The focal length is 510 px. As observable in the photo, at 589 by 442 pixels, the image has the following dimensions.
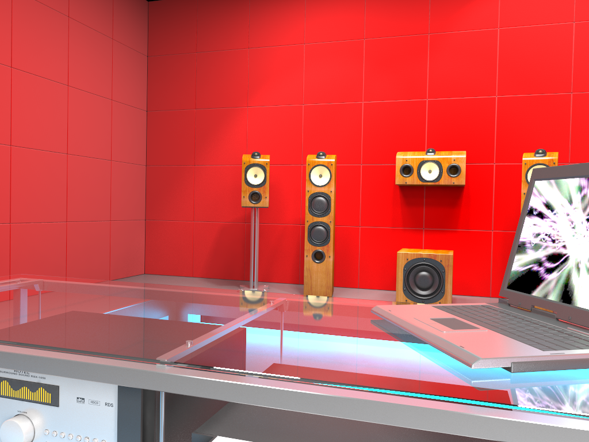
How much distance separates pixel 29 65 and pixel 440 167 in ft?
9.56

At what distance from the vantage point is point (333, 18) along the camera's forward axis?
4.15 m

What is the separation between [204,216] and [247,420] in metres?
3.87

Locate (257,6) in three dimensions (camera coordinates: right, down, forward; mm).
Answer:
(-316, -1825, 4345)

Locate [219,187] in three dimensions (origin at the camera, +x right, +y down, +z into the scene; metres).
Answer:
(-0.66, -0.29, 4.48)

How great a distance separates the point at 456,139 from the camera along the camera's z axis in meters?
3.88

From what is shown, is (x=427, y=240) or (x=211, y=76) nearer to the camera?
(x=427, y=240)

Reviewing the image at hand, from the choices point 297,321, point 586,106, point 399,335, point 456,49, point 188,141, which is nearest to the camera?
point 399,335

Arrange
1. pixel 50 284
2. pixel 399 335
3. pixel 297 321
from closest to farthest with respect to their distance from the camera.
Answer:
pixel 399 335
pixel 297 321
pixel 50 284

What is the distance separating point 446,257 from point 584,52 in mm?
1799

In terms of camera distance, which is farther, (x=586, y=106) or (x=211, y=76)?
(x=211, y=76)

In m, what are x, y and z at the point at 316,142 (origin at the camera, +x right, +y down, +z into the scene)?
(0.18, -0.65, 4.21)

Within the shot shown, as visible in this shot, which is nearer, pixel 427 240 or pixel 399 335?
pixel 399 335

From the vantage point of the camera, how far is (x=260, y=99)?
14.3ft

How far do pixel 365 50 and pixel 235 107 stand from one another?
3.92 feet

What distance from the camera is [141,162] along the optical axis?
15.2 feet

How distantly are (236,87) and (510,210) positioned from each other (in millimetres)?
2450

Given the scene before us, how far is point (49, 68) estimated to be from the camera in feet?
11.7

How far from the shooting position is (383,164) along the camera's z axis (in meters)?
4.05

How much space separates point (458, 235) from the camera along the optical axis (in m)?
3.89

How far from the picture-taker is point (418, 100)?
3955mm

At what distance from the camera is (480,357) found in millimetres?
621

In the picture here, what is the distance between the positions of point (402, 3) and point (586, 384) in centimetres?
392
